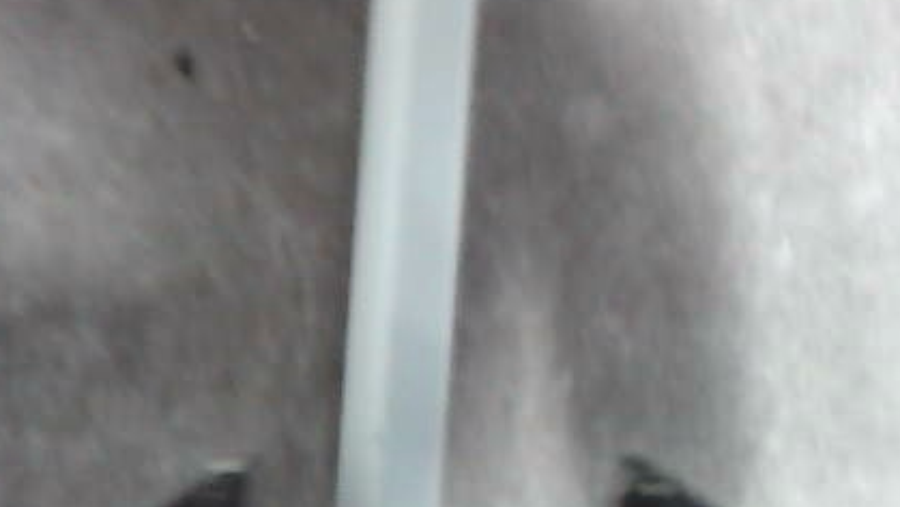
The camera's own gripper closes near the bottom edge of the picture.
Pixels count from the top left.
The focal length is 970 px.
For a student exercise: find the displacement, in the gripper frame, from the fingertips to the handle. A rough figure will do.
Left by 4 mm / up by 26 mm / forward by 28 mm
